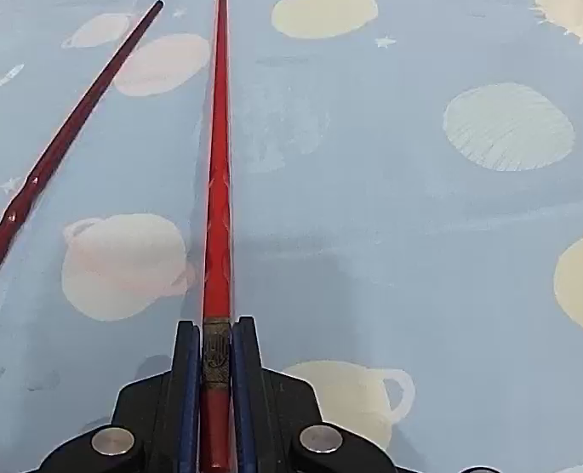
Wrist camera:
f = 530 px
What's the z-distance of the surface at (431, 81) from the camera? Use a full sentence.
The surface at (431, 81) is at a depth of 7.8 in.

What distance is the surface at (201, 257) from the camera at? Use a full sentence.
The camera depth at the surface at (201, 257) is 6.3 in.

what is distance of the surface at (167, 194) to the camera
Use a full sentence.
From where the picture was taken, the surface at (167, 194) is about 7.0 in away.

